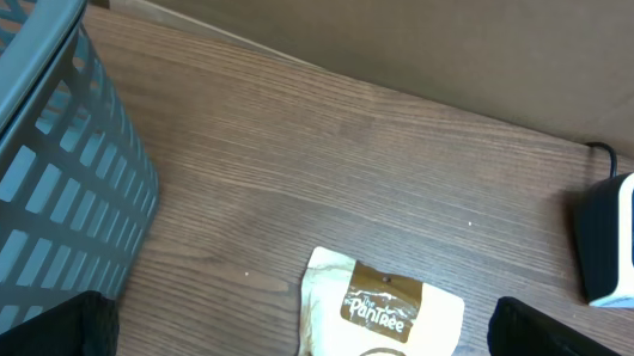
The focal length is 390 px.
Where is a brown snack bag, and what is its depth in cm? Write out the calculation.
Position in the image: (382, 320)
Edges: (301, 319), (457, 342)
Apparent span = sqrt((457 - 301)^2 + (342 - 319)^2) = 158 px
True span: about 14.8 cm
Distance = focal length * true span / apparent span = 390 * 14.8 / 158 = 36.5 cm
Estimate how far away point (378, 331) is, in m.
0.35
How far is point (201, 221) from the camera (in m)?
0.41
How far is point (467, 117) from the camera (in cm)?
46.2
